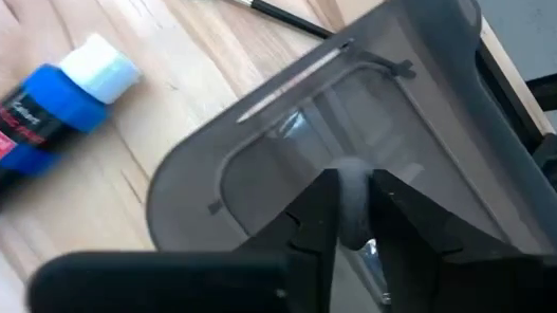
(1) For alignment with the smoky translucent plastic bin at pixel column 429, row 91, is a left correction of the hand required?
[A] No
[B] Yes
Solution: A
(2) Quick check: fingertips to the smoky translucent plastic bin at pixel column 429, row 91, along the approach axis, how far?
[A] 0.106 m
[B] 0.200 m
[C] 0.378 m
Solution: A
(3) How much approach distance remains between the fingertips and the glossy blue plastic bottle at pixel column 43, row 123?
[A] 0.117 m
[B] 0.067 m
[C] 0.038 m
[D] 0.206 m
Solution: C
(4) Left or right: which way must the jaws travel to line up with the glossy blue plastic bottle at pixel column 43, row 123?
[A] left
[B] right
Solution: A
